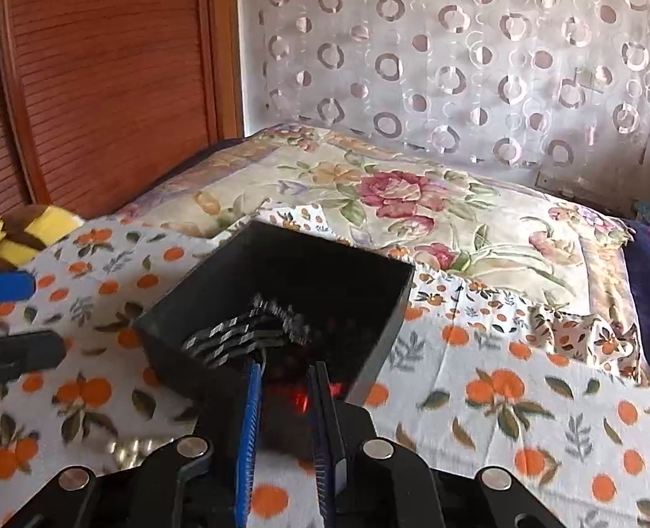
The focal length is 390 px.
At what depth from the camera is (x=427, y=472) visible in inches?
2.79

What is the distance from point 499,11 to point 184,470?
6.705 feet

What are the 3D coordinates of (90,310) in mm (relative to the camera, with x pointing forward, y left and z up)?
(279, 196, -38)

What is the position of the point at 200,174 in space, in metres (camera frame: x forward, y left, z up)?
(1.004, 0.339, 0.251)

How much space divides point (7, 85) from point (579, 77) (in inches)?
85.28

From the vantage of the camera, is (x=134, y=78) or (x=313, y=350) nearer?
(x=313, y=350)

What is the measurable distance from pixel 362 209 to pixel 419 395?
0.813 meters

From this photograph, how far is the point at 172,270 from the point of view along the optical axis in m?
0.325

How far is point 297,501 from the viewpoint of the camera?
0.173m

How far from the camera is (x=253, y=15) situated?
189.1cm

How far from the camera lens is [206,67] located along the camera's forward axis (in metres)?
1.150

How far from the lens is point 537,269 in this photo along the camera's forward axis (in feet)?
2.662

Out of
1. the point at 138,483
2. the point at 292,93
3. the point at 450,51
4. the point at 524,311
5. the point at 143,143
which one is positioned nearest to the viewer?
the point at 138,483

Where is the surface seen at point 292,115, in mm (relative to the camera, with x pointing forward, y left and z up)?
(2174, 177, 887)

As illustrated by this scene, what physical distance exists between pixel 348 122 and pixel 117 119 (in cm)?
142.4

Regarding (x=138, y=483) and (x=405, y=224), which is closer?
(x=138, y=483)

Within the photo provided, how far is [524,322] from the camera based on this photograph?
0.662 metres

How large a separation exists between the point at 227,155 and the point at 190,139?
0.175 metres

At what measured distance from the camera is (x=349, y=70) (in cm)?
190.5

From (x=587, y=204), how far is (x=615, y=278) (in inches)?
43.35

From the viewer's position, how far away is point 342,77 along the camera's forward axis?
194.1 cm

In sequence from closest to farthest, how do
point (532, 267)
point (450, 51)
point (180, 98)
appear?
point (532, 267)
point (180, 98)
point (450, 51)
